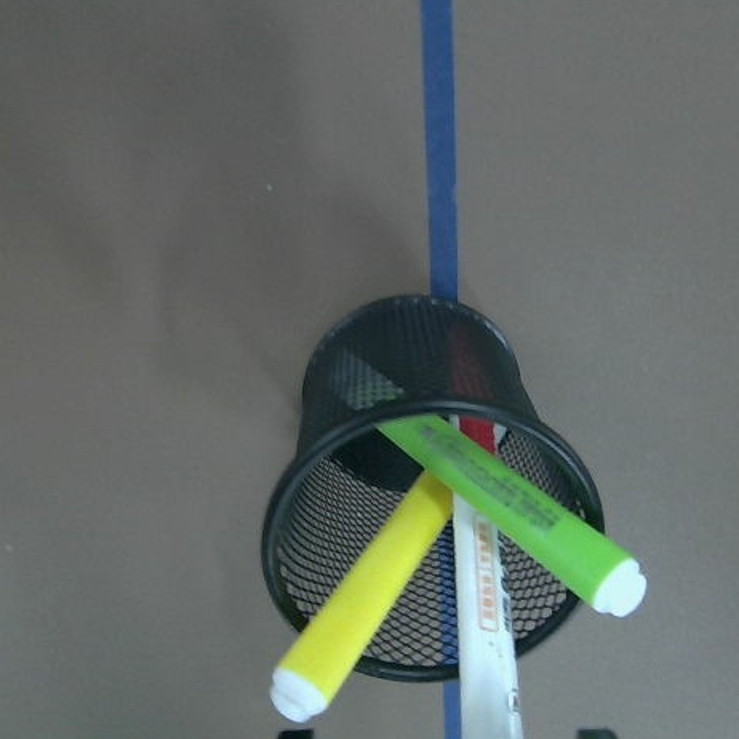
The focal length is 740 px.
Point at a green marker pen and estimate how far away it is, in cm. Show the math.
Pixel: (514, 509)
Opposite edges: (499, 528), (533, 486)
Size in the image = √((533 - 499)² + (528 - 486)²) = 54 px
Actual size ≈ 1.4 cm
Depth = focal length × actual size / size in the image = 740 × 1.4 / 54 = 19.2 cm
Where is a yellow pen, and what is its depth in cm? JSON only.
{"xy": [370, 594], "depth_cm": 19.1}
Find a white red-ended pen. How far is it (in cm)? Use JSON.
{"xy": [488, 627], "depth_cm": 19.2}
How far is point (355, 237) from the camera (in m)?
0.26
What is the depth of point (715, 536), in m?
0.31
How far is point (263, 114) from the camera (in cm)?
24.0
